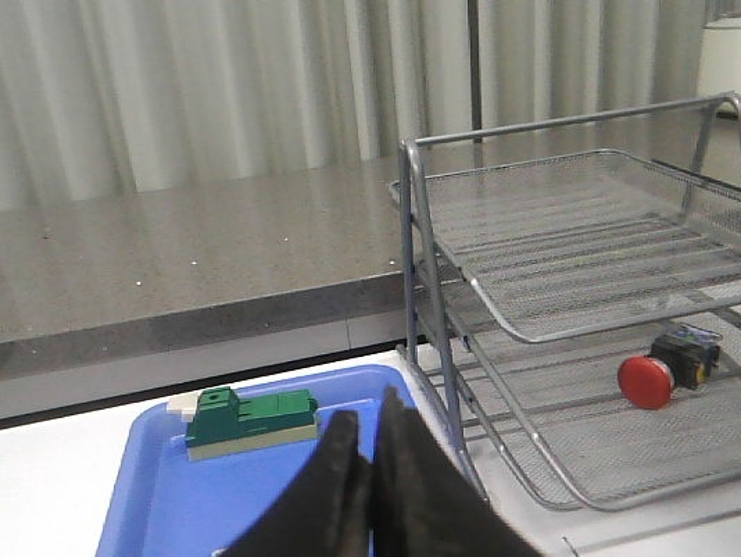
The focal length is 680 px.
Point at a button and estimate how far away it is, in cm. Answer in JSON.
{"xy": [666, 371], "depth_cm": 56.5}
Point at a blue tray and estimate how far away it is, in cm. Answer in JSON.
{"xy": [169, 514], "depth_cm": 55.7}
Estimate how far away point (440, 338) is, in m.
0.552
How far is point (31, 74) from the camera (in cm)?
111.5
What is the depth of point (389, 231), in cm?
88.1
